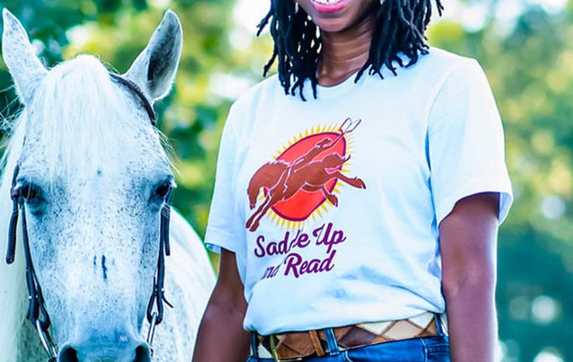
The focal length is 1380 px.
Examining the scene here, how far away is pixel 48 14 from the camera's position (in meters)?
6.83

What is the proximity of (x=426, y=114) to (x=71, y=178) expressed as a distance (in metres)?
0.81

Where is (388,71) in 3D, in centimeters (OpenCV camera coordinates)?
(22, -23, 295)

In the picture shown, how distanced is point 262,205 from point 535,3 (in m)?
31.2

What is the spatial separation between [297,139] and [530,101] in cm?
2938

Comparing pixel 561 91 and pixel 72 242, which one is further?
pixel 561 91

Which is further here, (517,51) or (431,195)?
(517,51)

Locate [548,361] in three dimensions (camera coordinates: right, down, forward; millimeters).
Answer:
(5415, 3721, 28856)

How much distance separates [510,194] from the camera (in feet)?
9.08

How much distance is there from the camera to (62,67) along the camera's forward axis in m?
3.34

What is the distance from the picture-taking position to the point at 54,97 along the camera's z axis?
322 centimetres

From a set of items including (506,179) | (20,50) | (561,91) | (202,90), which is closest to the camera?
(506,179)

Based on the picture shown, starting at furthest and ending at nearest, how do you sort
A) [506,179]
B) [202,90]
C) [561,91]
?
[561,91] > [202,90] > [506,179]

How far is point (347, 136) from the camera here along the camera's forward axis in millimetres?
2890

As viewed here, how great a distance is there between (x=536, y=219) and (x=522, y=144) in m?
1.98

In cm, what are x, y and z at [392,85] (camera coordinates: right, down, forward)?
(22, -20, 292)

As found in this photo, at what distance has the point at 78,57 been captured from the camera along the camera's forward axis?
3397 mm

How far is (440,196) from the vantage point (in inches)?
109

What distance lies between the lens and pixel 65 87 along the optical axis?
324cm

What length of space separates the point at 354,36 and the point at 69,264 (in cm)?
80

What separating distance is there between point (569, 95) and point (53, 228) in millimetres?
29311

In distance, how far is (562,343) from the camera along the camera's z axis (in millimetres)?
28375

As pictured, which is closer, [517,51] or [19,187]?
[19,187]
